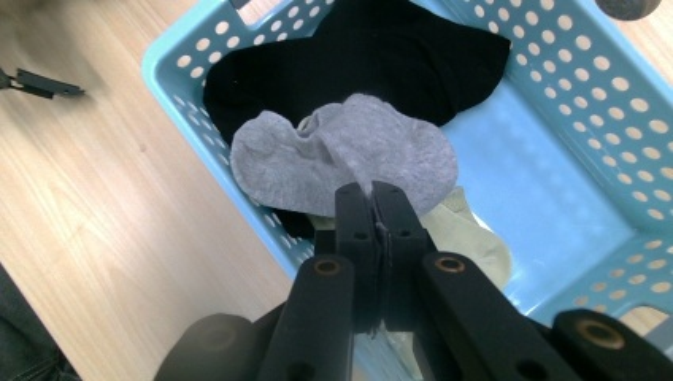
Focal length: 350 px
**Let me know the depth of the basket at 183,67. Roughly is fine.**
21 cm

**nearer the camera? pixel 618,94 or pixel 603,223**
pixel 618,94

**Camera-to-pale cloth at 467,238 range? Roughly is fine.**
25 cm

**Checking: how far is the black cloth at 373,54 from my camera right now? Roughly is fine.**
25 cm

